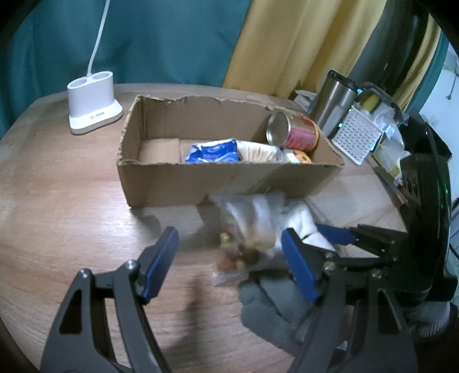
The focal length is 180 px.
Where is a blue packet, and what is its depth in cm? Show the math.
Pixel: (222, 150)
Edges: (189, 151), (237, 150)
Size in pixels = sqrt((237 - 189)**2 + (151 - 150)**2) = 48 px
Real size ~ 5.6 cm
Distance = focal length * real size / size in pixels = 180 * 5.6 / 48 = 21.0 cm
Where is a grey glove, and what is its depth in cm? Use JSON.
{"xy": [274, 312], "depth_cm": 11.9}
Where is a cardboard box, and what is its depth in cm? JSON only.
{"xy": [161, 127], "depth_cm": 21.6}
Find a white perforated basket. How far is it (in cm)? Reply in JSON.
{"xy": [357, 134], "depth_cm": 32.2}
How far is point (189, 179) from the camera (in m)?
0.141
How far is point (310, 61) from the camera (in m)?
0.453
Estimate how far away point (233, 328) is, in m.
0.112
